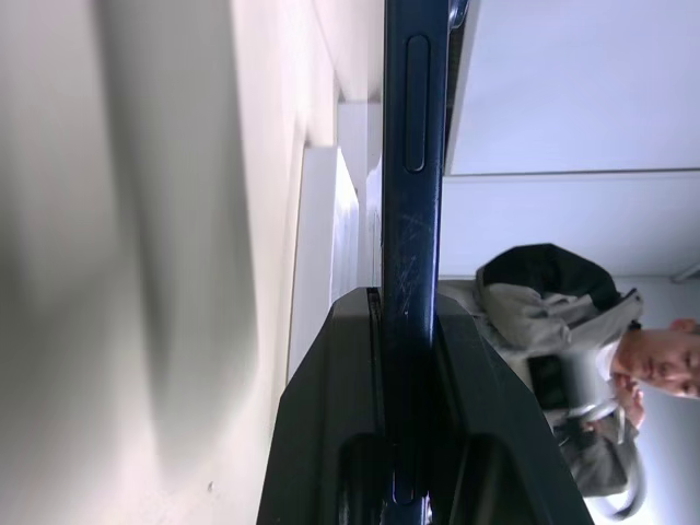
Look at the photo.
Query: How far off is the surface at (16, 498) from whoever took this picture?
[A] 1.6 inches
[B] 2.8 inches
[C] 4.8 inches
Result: [B] 2.8 inches
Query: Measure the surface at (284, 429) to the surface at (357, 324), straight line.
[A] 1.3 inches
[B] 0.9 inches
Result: [B] 0.9 inches
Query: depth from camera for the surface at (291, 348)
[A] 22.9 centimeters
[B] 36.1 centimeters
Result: [A] 22.9 centimeters
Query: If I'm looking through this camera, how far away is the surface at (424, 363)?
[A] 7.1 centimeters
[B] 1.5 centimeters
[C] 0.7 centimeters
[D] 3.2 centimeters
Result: [A] 7.1 centimeters
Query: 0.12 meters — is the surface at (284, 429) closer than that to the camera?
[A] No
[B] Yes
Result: [B] Yes
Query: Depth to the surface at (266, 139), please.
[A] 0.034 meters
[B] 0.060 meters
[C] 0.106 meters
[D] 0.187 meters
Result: [D] 0.187 meters
